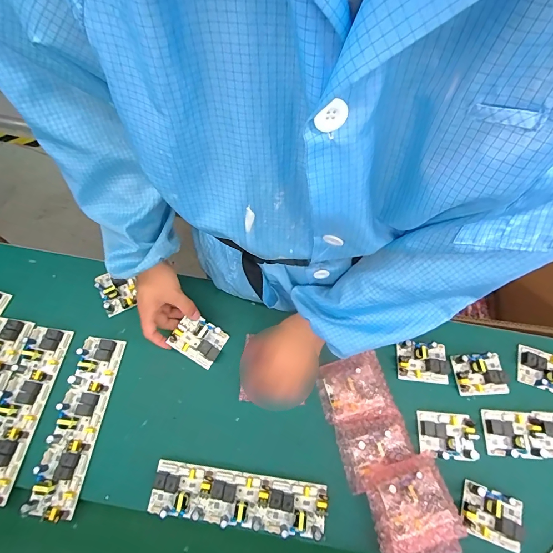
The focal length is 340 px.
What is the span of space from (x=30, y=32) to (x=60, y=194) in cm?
168.3

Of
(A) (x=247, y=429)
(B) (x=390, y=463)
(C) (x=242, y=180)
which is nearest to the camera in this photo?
(C) (x=242, y=180)

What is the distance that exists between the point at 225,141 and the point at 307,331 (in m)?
0.30

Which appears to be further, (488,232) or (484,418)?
(484,418)

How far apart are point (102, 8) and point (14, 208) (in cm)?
185.2

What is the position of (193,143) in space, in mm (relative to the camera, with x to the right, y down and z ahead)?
(-60, -97, 243)

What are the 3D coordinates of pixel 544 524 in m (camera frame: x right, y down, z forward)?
(0.374, 0.345, 0.473)

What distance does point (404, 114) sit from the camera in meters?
0.22

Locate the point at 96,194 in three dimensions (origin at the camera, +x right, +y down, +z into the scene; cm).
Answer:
(-22.6, -10.4, 42.0)

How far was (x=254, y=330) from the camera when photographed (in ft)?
1.88

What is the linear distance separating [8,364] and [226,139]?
53.7 centimetres

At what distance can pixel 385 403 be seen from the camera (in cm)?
52.2

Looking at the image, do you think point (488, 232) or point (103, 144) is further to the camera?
point (103, 144)

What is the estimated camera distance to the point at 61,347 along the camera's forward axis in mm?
543

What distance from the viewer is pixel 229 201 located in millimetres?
291

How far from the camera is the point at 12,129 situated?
1.77 m

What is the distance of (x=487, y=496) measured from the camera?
48.0 cm

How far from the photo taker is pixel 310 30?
159 millimetres

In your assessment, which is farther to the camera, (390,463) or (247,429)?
(247,429)

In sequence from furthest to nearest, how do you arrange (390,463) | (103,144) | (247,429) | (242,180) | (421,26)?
(247,429)
(390,463)
(103,144)
(242,180)
(421,26)

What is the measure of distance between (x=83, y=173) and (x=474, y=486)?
0.67 meters

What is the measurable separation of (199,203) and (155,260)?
0.18m

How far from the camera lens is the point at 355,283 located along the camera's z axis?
391 millimetres
